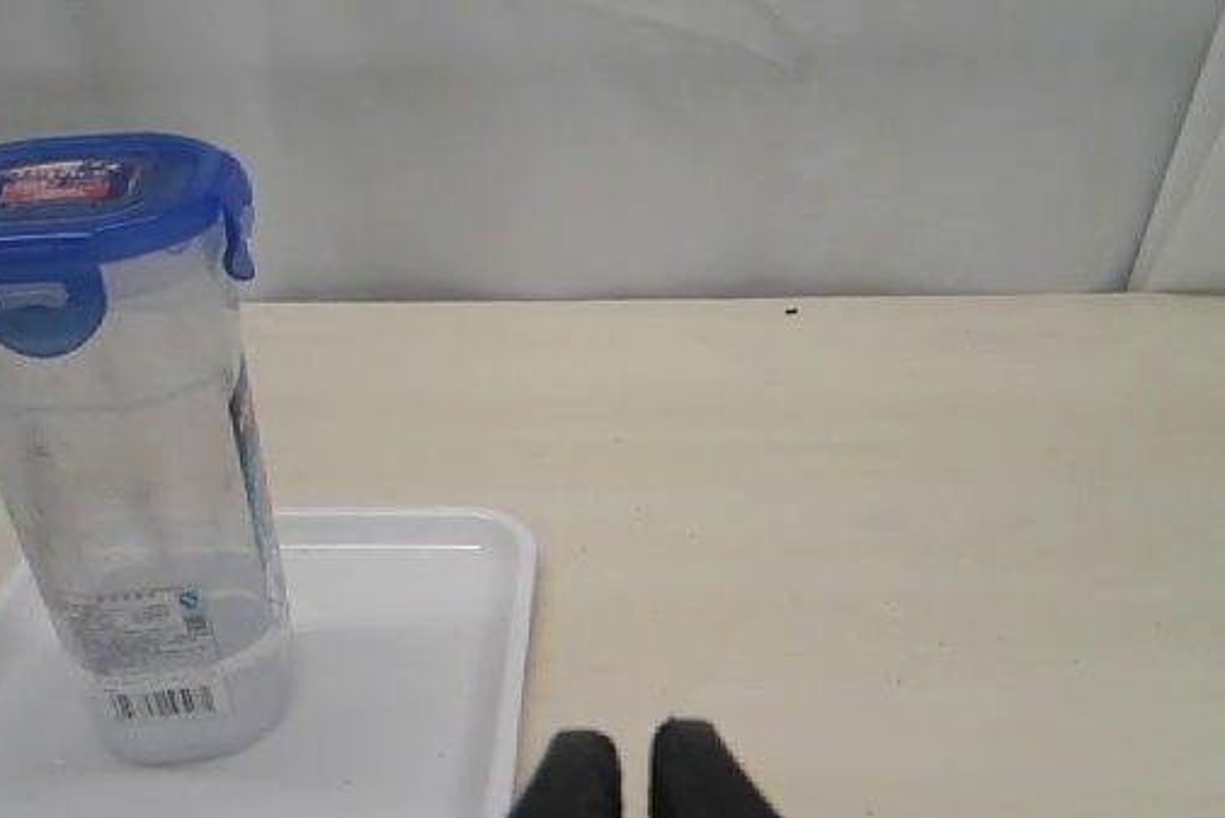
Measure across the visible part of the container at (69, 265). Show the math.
Physical size ≈ 18.1 cm
Edges: (50, 140), (105, 744)
Apparent size = √((105 - 50)² + (744 - 140)²) = 606 px
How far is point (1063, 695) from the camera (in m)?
0.403
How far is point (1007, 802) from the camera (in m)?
0.364
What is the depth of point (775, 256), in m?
0.697
